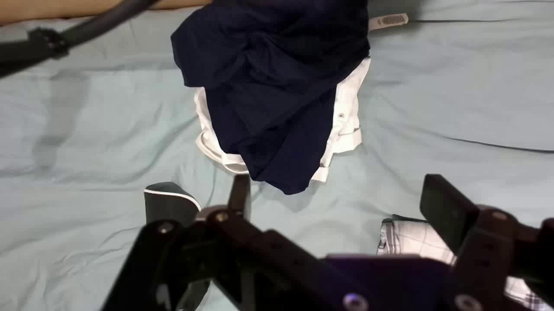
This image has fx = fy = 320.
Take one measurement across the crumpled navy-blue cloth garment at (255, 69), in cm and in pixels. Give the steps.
Physical span ≈ 31.7 cm
Endpoints: (171, 37), (358, 109)
Span in the image = √((358 - 171)² + (109 - 37)²) = 200 px
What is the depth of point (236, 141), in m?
0.446
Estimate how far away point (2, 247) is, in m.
0.762
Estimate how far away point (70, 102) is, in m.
0.628
